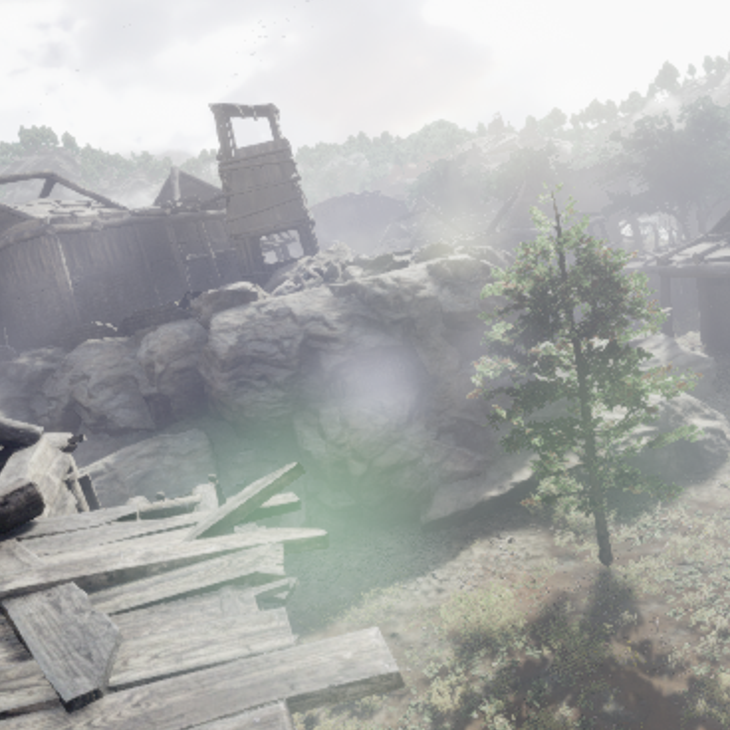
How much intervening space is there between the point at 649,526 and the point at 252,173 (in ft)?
75.8

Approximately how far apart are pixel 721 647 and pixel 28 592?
10.9m

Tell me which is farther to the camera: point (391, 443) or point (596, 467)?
point (391, 443)

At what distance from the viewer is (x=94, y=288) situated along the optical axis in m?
31.7

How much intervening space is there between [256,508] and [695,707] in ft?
25.7

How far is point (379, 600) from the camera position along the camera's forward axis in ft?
48.6

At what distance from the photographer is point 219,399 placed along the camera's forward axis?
21.1 meters

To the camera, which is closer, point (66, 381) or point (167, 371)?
point (167, 371)

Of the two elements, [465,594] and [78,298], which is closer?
[465,594]

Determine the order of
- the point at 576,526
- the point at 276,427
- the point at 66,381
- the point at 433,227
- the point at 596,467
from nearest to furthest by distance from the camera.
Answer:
the point at 596,467
the point at 576,526
the point at 276,427
the point at 66,381
the point at 433,227

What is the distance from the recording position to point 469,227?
69.0 metres

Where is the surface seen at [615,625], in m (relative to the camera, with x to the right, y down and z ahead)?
(4.80, 4.89, 12.24)

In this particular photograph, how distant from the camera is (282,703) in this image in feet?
13.4

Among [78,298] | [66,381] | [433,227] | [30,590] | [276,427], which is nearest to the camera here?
[30,590]

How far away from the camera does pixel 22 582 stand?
5.65m

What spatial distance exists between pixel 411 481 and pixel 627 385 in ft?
24.3

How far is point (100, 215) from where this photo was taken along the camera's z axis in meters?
32.5

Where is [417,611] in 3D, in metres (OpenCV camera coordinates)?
(1.19, 5.17, 14.08)

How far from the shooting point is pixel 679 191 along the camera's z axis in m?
46.6

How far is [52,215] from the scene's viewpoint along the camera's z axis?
31.1m

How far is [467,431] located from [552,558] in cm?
529

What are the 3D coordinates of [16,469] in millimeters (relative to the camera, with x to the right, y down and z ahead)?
(-5039, 1455, 10003)

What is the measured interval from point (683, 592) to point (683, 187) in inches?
1678
